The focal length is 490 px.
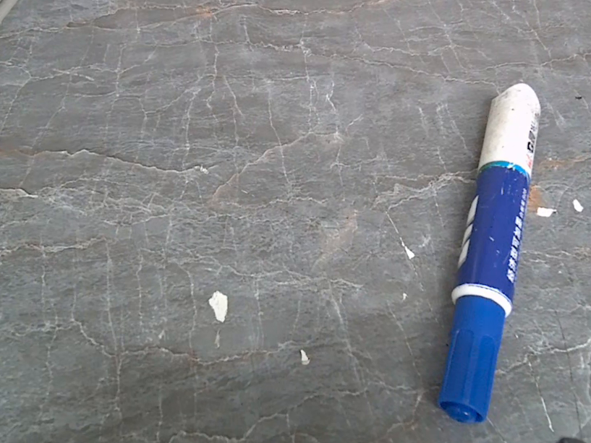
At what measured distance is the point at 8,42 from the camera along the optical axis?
0.245 m

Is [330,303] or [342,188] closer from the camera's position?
[330,303]

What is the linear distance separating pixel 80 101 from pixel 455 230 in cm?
17.2

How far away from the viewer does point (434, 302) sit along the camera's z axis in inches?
6.72

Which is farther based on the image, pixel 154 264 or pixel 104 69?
pixel 104 69

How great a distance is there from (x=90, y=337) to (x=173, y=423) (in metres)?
0.041

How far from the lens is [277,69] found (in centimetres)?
23.3

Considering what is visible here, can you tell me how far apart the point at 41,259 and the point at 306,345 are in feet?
0.334

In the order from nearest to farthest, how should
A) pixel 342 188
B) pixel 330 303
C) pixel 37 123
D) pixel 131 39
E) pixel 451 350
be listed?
pixel 451 350, pixel 330 303, pixel 342 188, pixel 37 123, pixel 131 39

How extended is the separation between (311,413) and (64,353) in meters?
0.083

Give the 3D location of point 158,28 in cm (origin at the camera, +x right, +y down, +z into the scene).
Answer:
(-7.0, -9.3, 24.9)

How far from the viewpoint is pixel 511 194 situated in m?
0.170

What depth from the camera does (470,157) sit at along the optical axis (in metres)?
0.203

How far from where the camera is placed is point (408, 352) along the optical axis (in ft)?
0.531

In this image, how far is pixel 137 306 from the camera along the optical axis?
172mm

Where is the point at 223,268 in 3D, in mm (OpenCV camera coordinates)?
(-26, 15, 179)

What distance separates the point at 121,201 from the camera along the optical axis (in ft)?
0.639

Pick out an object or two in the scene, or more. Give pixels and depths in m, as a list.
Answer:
- blue marker pen [488, 255]: 0.159 m
